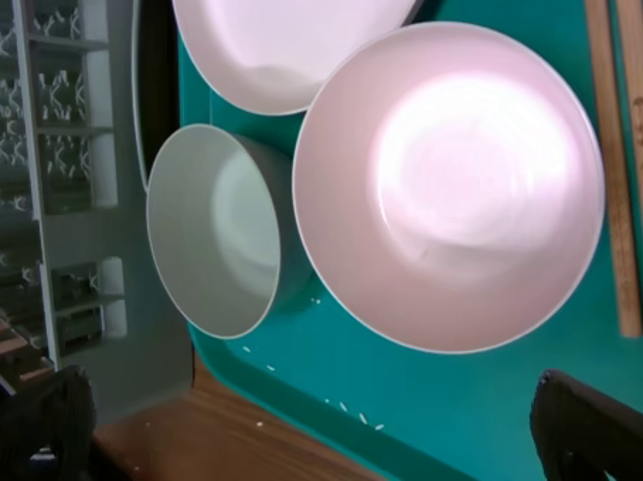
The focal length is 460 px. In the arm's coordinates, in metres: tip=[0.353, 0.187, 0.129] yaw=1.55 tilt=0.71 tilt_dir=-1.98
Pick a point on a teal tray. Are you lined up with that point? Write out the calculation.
Teal tray: pixel (448, 402)
Where the gripper would land if it went straight down: (502, 265)
Error right in the picture ≈ -0.023 m
Error up in the picture ≈ -0.076 m
Picture right, in the arm's axes = (cos(yaw), sin(yaw)) = (cos(1.55), sin(1.55)) = (0.021, 1.000)
Picture up, in the arm's axes = (-sin(yaw), cos(yaw)) = (-1.000, 0.021)
Move = error right × picture right + error up × picture up = -0.023 × (0.021, 1.000) + (-0.076) × (-1.000, 0.021) = (0.076, -0.025) m
Goal = tip + move = (0.353, 0.187) + (0.076, -0.025) = (0.429, 0.162) m
Distance to move = √(0.076² + (-0.025)²) = 0.080 m
Lined up (within 0.02 m)? 0.080 ≥ 0.02, so no
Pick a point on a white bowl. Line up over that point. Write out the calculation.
White bowl: pixel (448, 174)
Where the gripper would land if it went straight down: (502, 265)
Error right in the picture ≈ -0.028 m
Error up in the picture ≈ 0.036 m
Picture right, in the arm's axes = (cos(yaw), sin(yaw)) = (cos(1.55), sin(1.55)) = (0.021, 1.000)
Picture up, in the arm's axes = (-sin(yaw), cos(yaw)) = (-1.000, 0.021)
Move = error right × picture right + error up × picture up = -0.028 × (0.021, 1.000) + 0.036 × (-1.000, 0.021) = (-0.037, -0.027) m
Goal = tip + move = (0.353, 0.187) + (-0.037, -0.027) = (0.316, 0.160) m
Distance to move = √((-0.037)² + (-0.027)²) = 0.046 m
Lined up already (within 0.02 m)? 0.046 ≥ 0.02, so no
